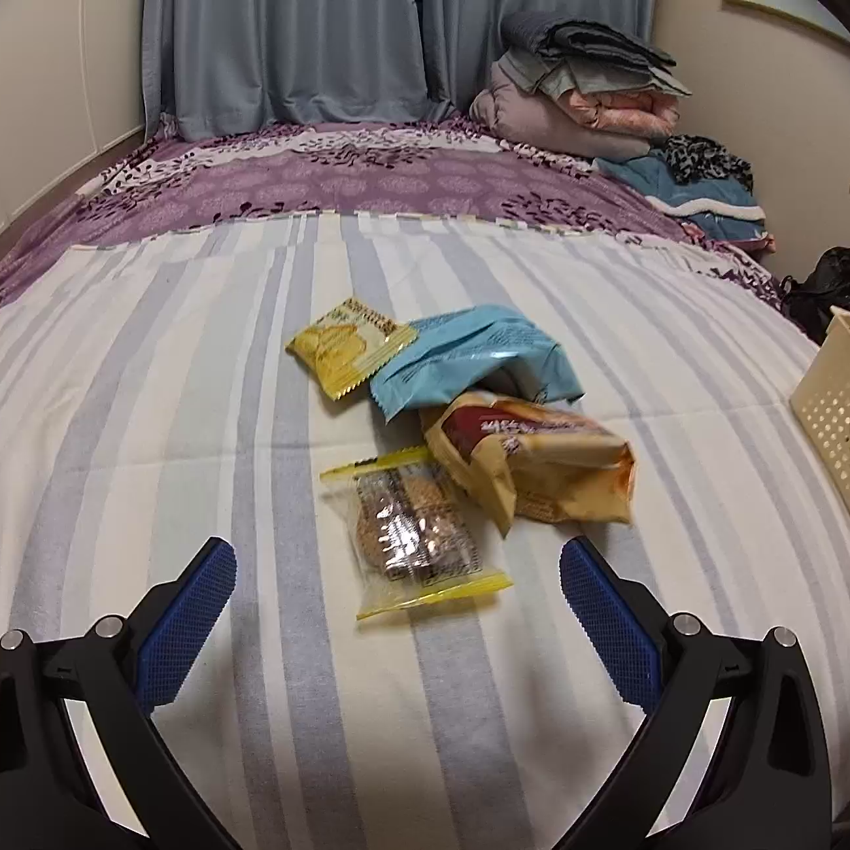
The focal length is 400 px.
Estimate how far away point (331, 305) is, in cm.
27.5
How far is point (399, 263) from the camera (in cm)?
32.7
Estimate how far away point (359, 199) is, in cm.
59.4
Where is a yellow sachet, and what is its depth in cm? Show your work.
Pixel: (353, 340)
Edge pixels: (313, 372), (382, 314)
Apparent size = √((382 - 313)² + (372 - 314)²) = 90 px
Real size ≈ 4.7 cm
Depth = focal length × real size / apparent size = 400 × 4.7 / 90 = 20.9 cm
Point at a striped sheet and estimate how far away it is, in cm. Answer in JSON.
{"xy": [128, 414], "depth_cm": 19.9}
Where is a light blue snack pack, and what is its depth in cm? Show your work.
Pixel: (488, 346)
Edge pixels: (380, 369), (561, 349)
Apparent size = √((561 - 380)² + (369 - 349)²) = 182 px
Real size ≈ 8.8 cm
Depth = focal length × real size / apparent size = 400 × 8.8 / 182 = 19.3 cm
